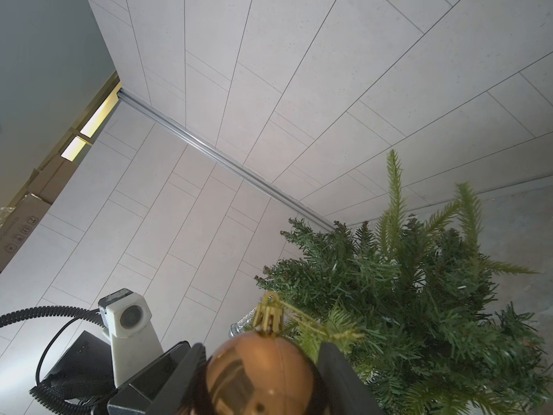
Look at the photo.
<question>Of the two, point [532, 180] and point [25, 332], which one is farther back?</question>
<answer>point [25, 332]</answer>
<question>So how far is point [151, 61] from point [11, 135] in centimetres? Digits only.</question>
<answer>144.0</answer>
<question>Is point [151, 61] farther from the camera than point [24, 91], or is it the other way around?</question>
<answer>point [24, 91]</answer>
